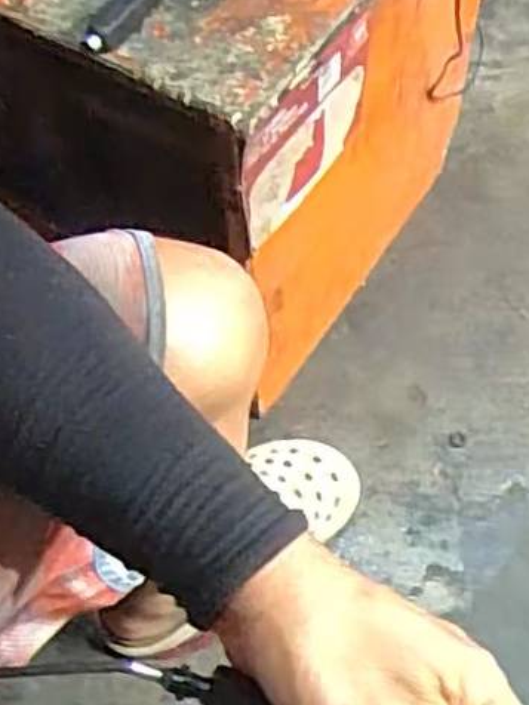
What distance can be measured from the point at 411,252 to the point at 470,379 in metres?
0.191

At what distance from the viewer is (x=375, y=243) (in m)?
1.040

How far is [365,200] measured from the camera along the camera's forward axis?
3.152 feet

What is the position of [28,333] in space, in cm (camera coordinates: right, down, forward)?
(-9.9, -0.8, 39.0)

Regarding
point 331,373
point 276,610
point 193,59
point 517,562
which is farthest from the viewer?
point 331,373

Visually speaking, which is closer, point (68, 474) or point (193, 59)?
point (68, 474)

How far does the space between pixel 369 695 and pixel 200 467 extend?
0.347ft

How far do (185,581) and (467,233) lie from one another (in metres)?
0.880

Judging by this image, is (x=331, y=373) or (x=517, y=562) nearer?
(x=517, y=562)

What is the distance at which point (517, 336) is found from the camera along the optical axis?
3.546 ft

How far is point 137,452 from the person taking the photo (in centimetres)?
37.0

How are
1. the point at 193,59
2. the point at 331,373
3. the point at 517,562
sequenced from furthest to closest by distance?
the point at 331,373, the point at 517,562, the point at 193,59

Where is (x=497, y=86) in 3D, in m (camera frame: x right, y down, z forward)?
(0.330, -0.377, 1.274)

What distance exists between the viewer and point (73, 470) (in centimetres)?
37.3

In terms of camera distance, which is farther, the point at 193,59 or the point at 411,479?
the point at 411,479

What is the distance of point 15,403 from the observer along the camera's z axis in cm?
37.7

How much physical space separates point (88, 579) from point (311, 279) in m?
0.478

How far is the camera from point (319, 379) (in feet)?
3.460

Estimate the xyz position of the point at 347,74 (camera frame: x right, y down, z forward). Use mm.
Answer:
(69, -231, 750)

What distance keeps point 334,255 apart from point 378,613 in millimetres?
649

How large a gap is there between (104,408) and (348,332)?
71.9 cm

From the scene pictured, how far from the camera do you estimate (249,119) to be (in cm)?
63.2

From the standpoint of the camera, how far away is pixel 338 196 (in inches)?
35.31
